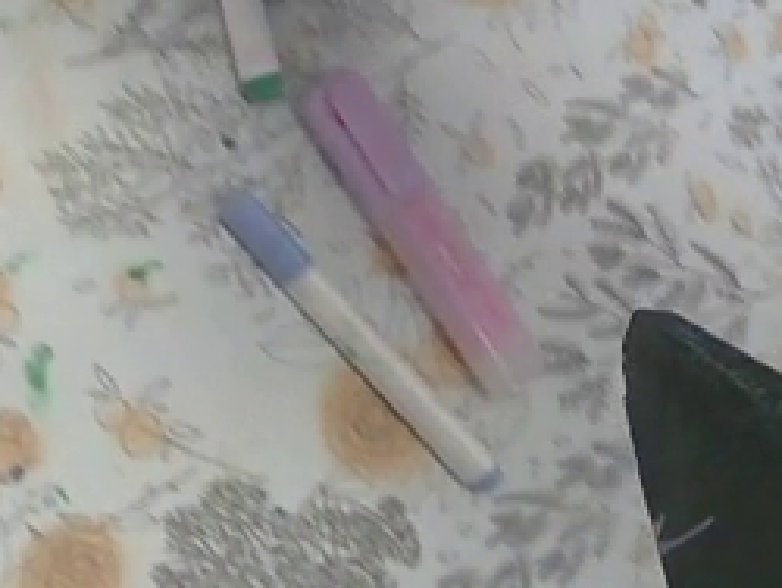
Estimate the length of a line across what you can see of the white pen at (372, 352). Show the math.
Physical span ≈ 12.3 cm
Opposite edges: (228, 196), (493, 483)
Span in the image = √((493 − 228)² + (483 − 196)²) = 391 px
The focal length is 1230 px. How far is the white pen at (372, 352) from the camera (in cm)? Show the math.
Distance = focal length × physical span ÷ span in the image = 1230 × 12.3 ÷ 391 = 38.7 cm
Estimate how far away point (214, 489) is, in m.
0.356
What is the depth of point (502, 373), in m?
0.395
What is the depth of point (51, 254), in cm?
35.1
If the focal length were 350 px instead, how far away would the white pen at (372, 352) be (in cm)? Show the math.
Distance = focal length × physical span ÷ span in the image = 350 × 12.3 ÷ 391 = 11.0 cm
